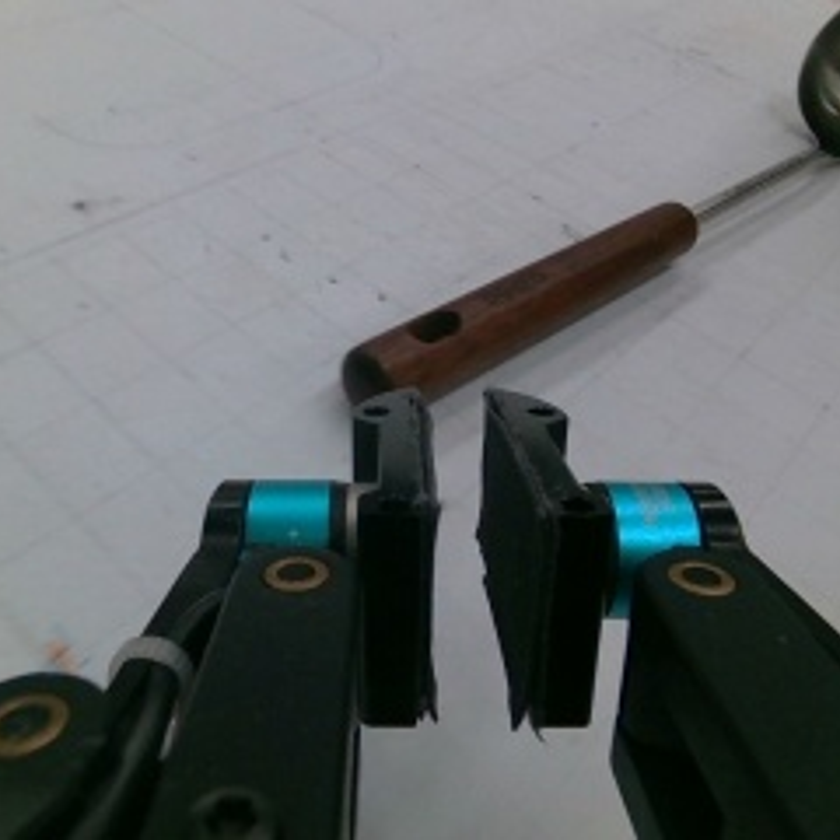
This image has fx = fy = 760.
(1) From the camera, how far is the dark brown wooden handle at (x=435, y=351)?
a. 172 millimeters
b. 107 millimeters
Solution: a
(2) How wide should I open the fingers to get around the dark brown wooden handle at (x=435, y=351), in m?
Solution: 0.018 meters
